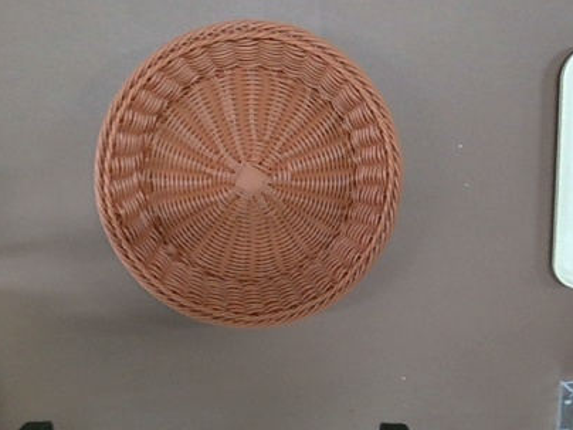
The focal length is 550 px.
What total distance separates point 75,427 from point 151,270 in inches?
9.34

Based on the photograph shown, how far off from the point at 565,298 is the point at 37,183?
0.605m

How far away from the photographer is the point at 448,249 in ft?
2.043

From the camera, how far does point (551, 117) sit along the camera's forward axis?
60.5 centimetres

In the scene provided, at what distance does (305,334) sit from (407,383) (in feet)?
0.466

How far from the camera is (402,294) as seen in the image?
62.8 centimetres

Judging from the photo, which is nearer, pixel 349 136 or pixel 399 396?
pixel 349 136

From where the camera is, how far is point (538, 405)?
26.61 inches

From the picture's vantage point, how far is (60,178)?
563 mm

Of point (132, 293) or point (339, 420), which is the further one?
point (339, 420)

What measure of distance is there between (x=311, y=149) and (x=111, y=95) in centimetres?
20.8

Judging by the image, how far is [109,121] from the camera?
506mm

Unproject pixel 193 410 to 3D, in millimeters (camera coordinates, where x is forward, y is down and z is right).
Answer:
(630, 231, -110)

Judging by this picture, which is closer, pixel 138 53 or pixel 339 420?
pixel 138 53

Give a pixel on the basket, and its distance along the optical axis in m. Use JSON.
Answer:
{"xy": [247, 175], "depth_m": 0.566}

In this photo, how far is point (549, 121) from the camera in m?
0.606

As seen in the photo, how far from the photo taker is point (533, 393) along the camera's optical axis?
2.205 feet

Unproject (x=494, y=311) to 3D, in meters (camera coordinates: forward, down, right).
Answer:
(0.644, 0.113, 0.241)
